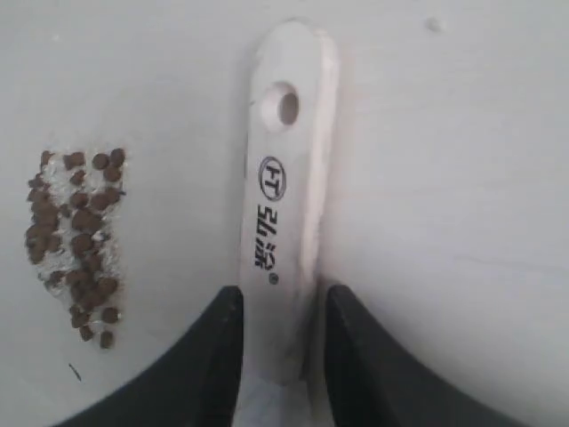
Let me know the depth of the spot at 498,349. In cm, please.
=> 9.9 cm
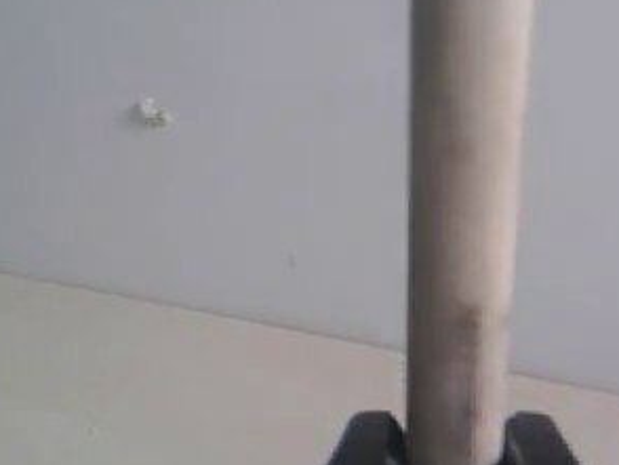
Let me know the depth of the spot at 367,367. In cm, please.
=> 56.8 cm
